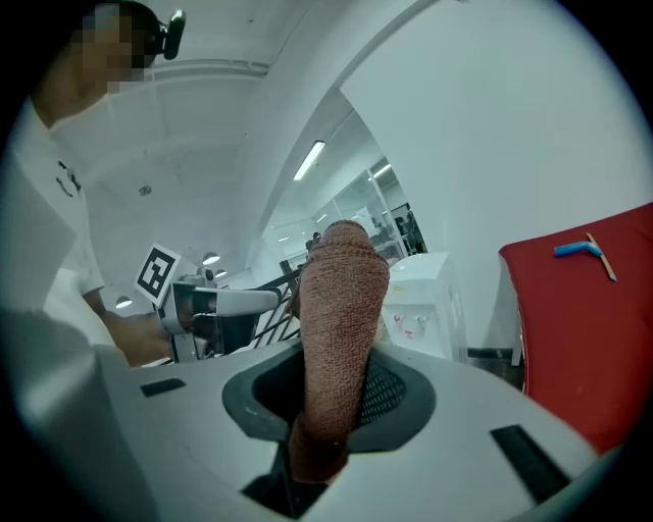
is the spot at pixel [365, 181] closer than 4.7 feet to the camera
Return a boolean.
False

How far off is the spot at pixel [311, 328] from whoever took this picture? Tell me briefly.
It's 0.2 feet away.

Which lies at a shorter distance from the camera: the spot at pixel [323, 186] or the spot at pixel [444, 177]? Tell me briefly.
The spot at pixel [444, 177] sits closer.

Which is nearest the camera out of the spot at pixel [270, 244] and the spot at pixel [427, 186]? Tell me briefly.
The spot at pixel [427, 186] is closest.

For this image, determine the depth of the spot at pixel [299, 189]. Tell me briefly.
That's 13.3 feet.

